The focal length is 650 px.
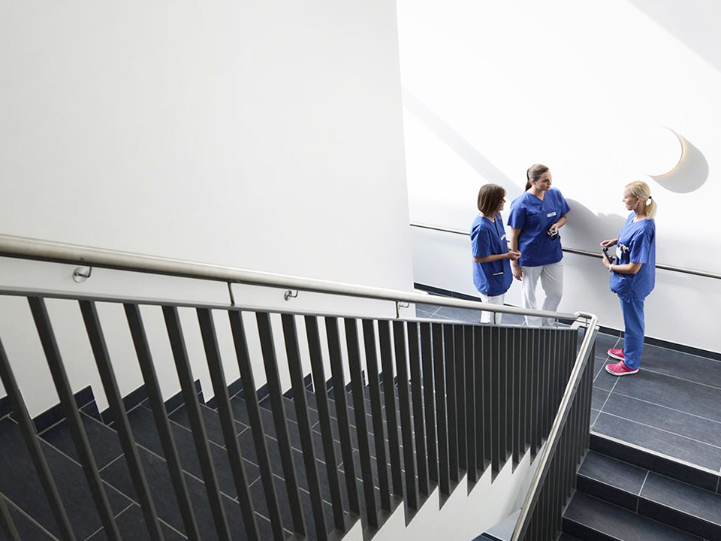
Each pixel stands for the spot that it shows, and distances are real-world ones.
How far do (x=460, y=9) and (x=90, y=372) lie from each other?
455cm

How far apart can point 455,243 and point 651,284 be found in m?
2.42

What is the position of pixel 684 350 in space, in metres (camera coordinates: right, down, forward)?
(3.21, 0.79, 6.30)

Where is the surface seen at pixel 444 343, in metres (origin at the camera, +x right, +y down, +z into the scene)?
(0.40, 0.35, 3.04)

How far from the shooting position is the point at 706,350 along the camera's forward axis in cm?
614

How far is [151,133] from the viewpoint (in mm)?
3243

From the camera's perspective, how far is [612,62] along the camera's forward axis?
17.8 ft

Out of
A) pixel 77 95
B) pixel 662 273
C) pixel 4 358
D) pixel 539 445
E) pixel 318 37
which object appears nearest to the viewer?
pixel 4 358

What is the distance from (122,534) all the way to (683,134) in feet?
16.7

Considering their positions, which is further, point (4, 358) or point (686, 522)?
point (686, 522)

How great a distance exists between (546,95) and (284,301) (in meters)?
3.28

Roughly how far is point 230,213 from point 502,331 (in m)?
1.67

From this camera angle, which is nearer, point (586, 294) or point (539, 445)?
point (539, 445)

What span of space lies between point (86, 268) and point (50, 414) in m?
0.70

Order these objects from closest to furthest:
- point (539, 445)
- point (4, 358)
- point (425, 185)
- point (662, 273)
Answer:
point (4, 358) < point (539, 445) < point (662, 273) < point (425, 185)

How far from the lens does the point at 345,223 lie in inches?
174

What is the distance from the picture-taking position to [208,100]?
3439 mm

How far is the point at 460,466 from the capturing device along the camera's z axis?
3.50 metres

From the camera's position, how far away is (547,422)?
195 inches

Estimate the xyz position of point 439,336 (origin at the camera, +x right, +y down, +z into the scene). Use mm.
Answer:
(370, 310, 3001)

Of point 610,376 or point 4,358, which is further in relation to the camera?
point 610,376

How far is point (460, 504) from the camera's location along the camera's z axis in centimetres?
360

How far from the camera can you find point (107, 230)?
318 centimetres
